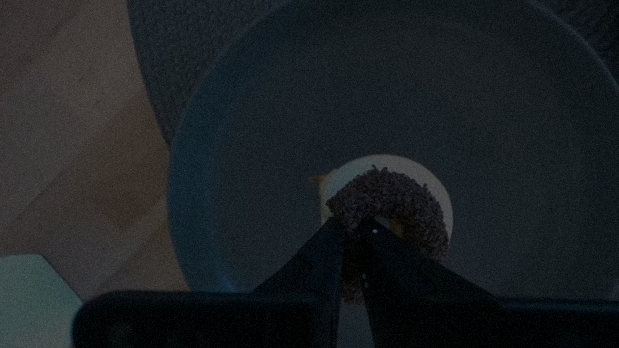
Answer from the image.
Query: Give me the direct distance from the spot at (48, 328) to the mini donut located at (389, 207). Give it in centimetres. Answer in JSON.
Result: {"estimate_cm": 20}
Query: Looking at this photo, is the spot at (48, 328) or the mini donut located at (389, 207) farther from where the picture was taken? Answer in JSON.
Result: {"estimate": "spot at (48, 328)"}
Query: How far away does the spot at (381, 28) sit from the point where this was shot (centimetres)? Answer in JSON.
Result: {"estimate_cm": 13}
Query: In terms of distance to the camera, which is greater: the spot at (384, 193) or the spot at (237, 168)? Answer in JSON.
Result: {"estimate": "spot at (237, 168)"}
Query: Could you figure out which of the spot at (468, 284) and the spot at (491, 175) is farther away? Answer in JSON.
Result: {"estimate": "spot at (491, 175)"}
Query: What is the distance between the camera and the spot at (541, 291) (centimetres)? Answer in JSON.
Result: {"estimate_cm": 14}
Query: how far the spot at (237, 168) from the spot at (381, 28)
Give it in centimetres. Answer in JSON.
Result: {"estimate_cm": 9}
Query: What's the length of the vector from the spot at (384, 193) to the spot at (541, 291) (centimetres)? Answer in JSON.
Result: {"estimate_cm": 10}
